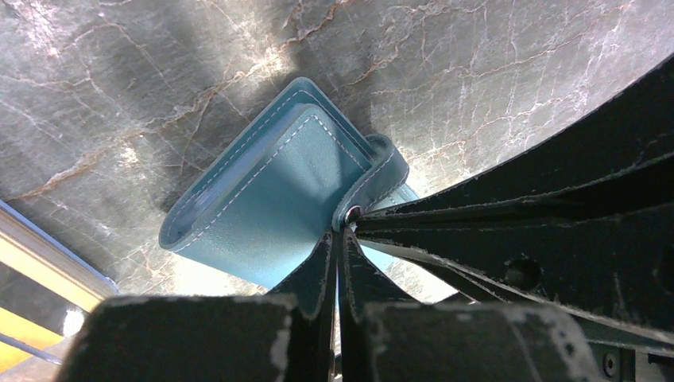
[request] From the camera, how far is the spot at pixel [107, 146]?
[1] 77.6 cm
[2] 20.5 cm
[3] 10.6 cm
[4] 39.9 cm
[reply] 3
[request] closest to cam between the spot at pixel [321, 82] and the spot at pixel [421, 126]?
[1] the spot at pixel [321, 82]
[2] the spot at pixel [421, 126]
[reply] 1
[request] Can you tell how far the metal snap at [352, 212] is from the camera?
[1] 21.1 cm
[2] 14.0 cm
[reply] 2
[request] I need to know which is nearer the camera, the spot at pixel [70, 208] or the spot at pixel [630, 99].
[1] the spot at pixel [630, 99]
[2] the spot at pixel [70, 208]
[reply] 1
